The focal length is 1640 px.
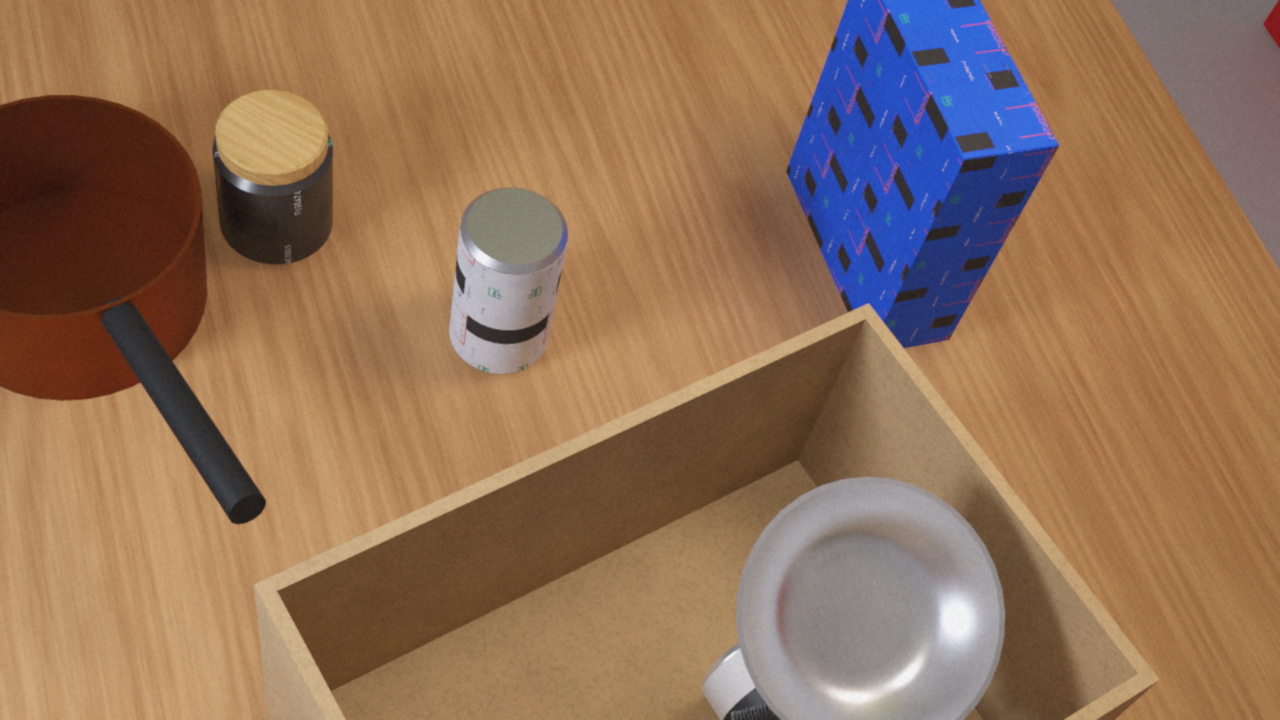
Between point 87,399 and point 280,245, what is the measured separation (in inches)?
6.17

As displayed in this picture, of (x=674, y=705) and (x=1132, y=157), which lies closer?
(x=674, y=705)

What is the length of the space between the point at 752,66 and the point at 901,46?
272 millimetres

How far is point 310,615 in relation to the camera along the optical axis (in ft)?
2.767

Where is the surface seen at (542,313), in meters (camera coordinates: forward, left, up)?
(1.036, 0.061, 0.029)

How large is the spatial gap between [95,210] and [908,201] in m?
0.537

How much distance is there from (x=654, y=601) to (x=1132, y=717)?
30.6 cm

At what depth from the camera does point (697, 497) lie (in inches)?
40.50

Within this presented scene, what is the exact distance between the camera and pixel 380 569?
846mm

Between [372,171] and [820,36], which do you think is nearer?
[372,171]

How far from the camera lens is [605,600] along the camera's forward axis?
100.4 centimetres

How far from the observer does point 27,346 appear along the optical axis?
969 mm

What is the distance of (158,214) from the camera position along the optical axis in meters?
1.105

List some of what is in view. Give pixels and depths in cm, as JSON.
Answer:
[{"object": "can", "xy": [506, 279], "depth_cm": 98.9}, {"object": "box", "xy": [917, 159], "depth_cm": 101.5}]

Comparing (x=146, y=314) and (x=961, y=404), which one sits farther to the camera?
(x=961, y=404)

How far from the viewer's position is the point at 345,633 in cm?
88.9

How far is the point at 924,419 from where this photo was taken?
92.8 centimetres

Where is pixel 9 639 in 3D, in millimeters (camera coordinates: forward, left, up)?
(937, 360, -159)
